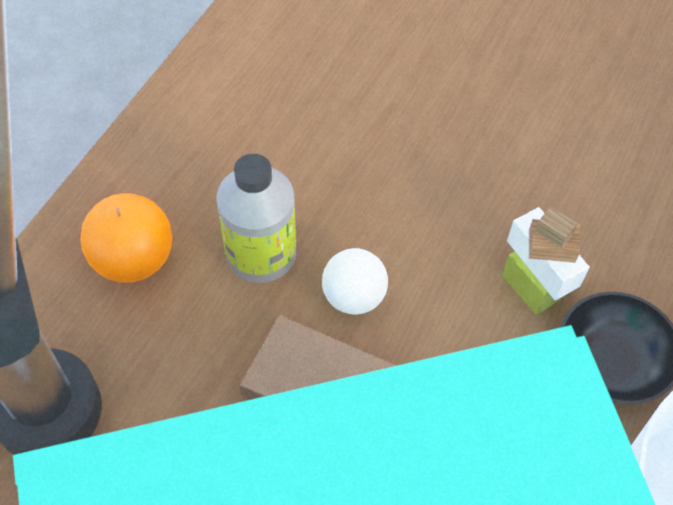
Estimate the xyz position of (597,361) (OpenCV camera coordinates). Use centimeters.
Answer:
(22.3, 9.3, 83.6)

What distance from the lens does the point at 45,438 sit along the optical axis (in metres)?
0.761

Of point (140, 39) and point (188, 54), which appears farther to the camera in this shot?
point (140, 39)

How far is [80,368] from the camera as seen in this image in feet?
2.597

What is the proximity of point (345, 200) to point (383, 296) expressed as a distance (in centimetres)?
12.5

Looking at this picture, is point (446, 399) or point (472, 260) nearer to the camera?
point (446, 399)

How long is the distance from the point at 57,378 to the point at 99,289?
0.467 ft

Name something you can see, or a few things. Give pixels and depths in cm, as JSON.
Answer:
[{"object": "bottle", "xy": [257, 220], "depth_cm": 79.4}, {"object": "block", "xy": [555, 227], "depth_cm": 78.3}]

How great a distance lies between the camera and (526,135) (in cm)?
96.3

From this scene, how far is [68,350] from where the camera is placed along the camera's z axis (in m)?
0.837

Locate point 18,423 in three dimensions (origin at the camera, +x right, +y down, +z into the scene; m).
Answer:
(-0.249, 0.134, 0.767)

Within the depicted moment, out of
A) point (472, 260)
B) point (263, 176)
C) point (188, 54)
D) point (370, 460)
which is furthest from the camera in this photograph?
point (188, 54)

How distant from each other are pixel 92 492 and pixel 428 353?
51.3 centimetres

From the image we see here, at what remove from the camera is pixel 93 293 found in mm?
866

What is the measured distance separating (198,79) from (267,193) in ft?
0.839

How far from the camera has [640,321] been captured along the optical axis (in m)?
0.847

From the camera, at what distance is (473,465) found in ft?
1.195

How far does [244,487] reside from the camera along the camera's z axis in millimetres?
359
